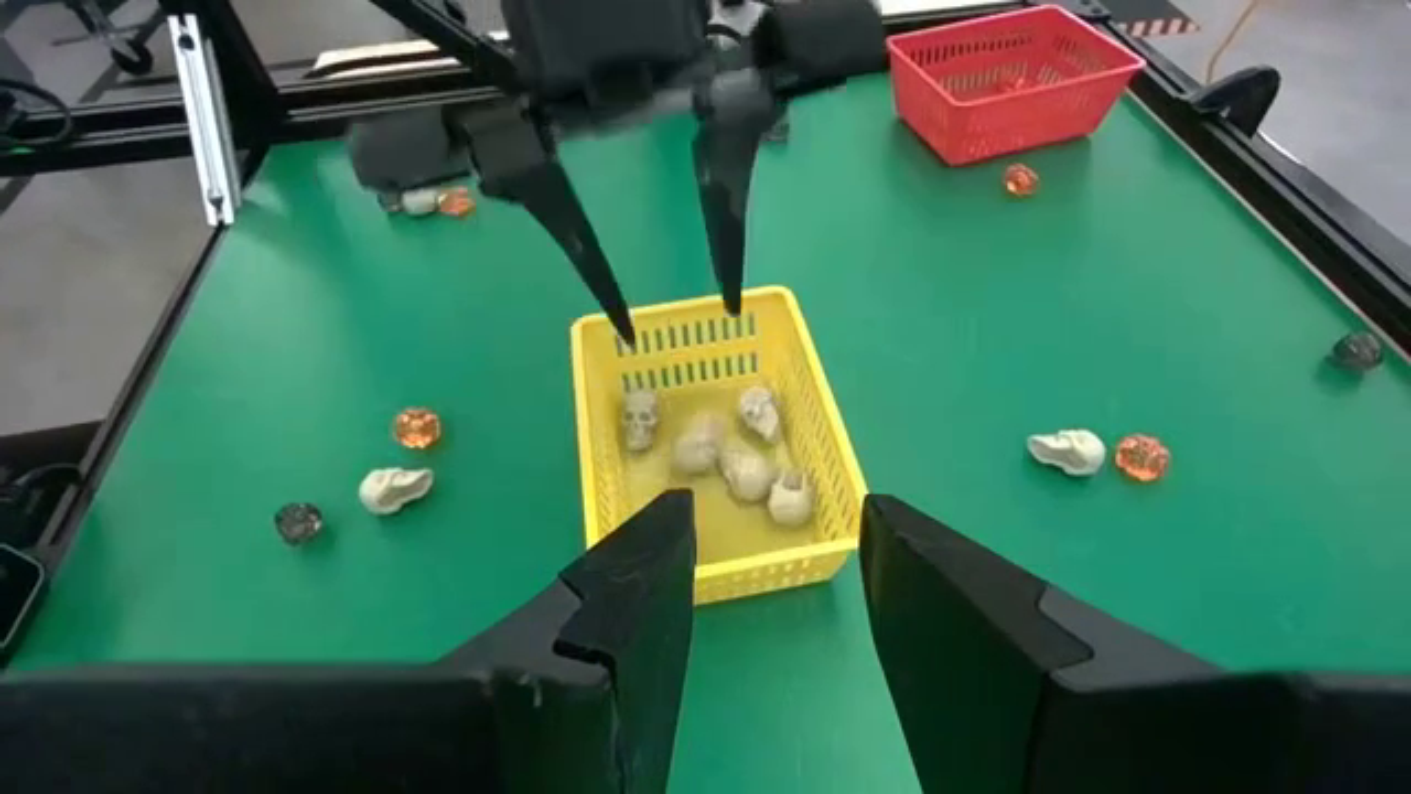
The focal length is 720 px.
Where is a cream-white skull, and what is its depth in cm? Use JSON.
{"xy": [393, 486], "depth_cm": 35.3}
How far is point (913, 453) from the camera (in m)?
0.37
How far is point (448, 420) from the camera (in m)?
0.40
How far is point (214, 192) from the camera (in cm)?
54.4
